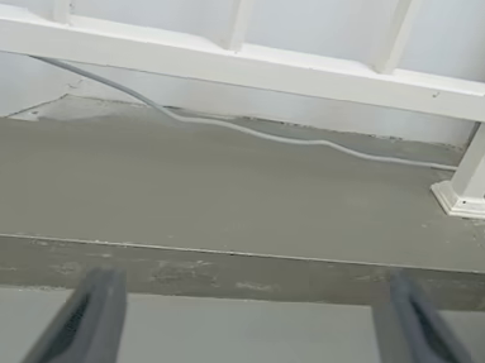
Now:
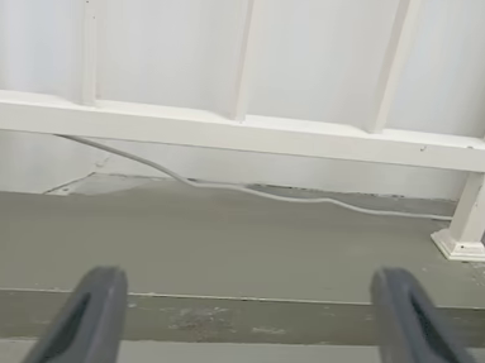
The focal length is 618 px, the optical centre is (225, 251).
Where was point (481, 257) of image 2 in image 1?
[483, 214]
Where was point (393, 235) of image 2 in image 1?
[391, 185]
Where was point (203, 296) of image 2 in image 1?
[185, 248]
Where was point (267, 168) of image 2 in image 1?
[260, 101]
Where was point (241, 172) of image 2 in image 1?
[230, 104]
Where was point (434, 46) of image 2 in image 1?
out of view
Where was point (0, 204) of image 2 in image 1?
out of view
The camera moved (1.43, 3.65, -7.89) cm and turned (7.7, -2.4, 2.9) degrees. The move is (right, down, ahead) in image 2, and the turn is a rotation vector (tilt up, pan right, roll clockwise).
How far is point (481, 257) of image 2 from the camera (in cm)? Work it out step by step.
Match in image 1: (483, 214)
Lens distortion: small
With the camera's turn undone = (483, 214) rotated by (-7.7, 2.4, -2.9) degrees = (514, 283)
Disparity in x = 514 - 481 = 33 px
Pixels from centre = 514 - 225 = 289 px
Depth = (focal length × move right - pixels from centre × move ahead) / disparity = (618 × 1.43 - 289 × (-7.89)) / 33 = (883.74 - (-2280.21)) / 33 = 3163.95 / 33 = 95.9 cm
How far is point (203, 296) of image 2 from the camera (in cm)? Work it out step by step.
Match in image 1: (185, 248)
Lens distortion: small
With the camera's turn undone = (185, 248) rotated by (-7.7, 2.4, -2.9) degrees = (213, 333)
Disparity in y = 333 - 296 = 37 px
Pixels from centre = 333 - 251 = 82 px
Depth = (focal length × move down - pixels from centre × move ahead) / disparity = (618 × 3.65 - 82 × (-7.89)) / 37 = (2255.7 - (-646.98)) / 37 = 2902.68 / 37 = 78.5 cm
